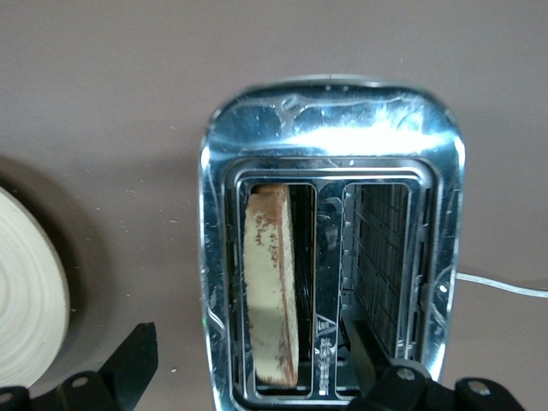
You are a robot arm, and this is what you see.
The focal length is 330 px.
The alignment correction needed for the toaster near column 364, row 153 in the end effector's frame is 5.8 centimeters right and 8.6 centimeters up.
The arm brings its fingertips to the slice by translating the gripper 0.8 centimeters right, 3.1 centimeters up and 0.1 centimeters back.
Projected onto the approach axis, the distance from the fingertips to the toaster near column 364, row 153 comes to 2.1 centimeters.
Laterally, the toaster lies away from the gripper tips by 5.8 centimeters right.
